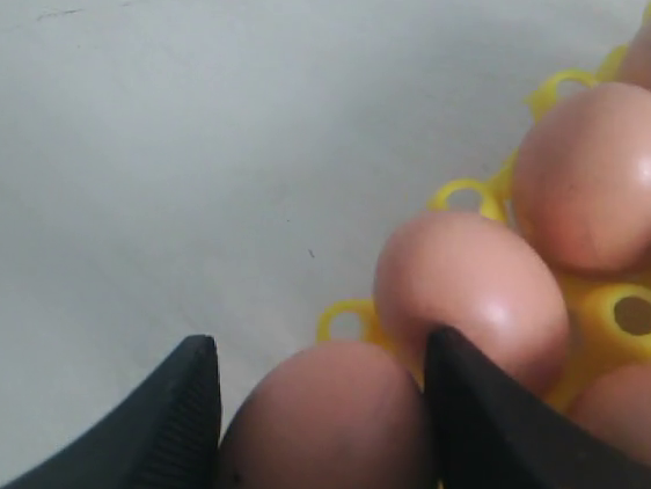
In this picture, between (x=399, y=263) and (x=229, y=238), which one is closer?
(x=399, y=263)

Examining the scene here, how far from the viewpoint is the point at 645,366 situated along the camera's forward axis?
124 mm

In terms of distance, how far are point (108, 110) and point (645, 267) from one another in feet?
0.773

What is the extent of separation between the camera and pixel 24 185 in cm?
26.2

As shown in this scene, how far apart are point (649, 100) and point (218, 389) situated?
11.9 centimetres

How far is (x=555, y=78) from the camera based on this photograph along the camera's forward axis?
0.733 ft

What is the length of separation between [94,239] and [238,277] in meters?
0.069

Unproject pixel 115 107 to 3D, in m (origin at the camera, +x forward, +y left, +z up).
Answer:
(0.272, 0.102, 0.066)

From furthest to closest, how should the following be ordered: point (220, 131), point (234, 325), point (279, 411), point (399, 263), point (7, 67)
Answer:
1. point (7, 67)
2. point (220, 131)
3. point (234, 325)
4. point (399, 263)
5. point (279, 411)

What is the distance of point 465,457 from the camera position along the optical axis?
9.7cm

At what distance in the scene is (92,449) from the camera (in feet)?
0.254

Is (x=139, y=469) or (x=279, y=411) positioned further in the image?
(x=279, y=411)

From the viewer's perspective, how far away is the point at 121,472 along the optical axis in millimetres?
72

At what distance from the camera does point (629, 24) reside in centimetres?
23.3

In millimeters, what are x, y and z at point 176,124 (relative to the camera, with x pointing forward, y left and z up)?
(260, 69, 55)

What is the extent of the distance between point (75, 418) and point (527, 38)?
23.4cm

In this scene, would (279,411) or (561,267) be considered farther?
(561,267)

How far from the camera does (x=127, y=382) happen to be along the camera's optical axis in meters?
0.214

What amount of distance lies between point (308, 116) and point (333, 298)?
85mm

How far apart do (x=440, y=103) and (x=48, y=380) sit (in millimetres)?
190

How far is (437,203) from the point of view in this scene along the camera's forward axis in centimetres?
21.0

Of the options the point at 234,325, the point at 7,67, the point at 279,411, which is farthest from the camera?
the point at 7,67

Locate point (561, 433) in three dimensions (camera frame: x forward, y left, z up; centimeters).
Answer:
(8.0, -3.2, -2.5)
